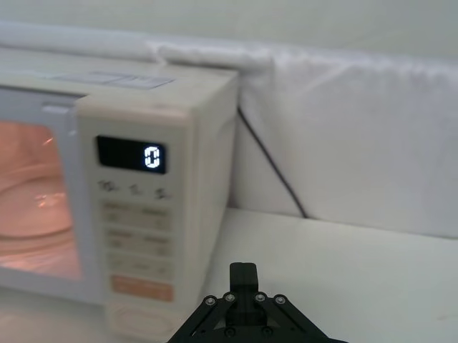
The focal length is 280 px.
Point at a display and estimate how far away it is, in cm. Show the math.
Location: (124, 153)
Endpoints: (98, 150), (166, 159)
Size in pixels = √((166 - 98)² + (159 - 150)²) = 69 px
Physical size ≈ 5.0 cm
Depth = focal length × physical size / size in pixels = 280 × 5.0 / 69 = 20.3 cm
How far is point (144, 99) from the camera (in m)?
0.199
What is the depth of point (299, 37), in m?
0.513
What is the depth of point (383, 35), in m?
0.491
